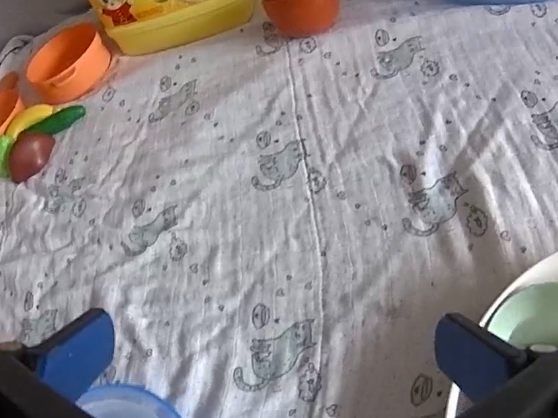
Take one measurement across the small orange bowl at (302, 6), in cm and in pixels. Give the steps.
Physical size ≈ 6.0 cm
Edge pixels: (269, 20), (340, 1)
Apparent size = √((340 − 269)² + (20 − 1)²) = 73 px
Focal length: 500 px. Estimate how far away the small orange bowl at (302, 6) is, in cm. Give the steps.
Depth = focal length × physical size ÷ apparent size = 500 × 6.0 ÷ 73 = 41.1 cm
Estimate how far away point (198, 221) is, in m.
0.342
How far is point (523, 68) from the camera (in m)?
0.323
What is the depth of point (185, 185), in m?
0.359
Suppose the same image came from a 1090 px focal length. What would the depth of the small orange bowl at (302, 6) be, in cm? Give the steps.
Depth = focal length × physical size ÷ apparent size = 1090 × 6.0 ÷ 73 = 89.6 cm
